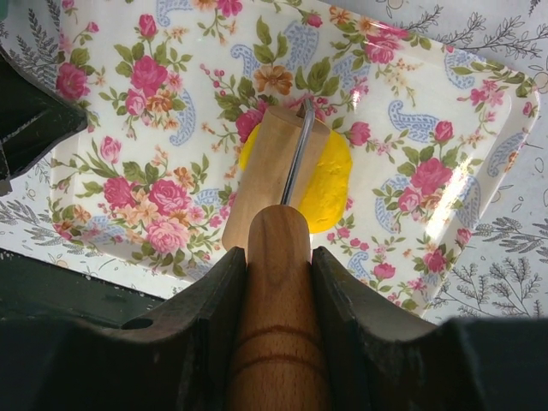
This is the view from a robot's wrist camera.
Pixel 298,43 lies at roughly 23cm from the camera.
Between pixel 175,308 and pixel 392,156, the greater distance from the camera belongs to pixel 392,156.
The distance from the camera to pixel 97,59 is 25cm.
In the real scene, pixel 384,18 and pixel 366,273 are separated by 18cm, point to point.
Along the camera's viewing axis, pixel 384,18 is 22cm out.
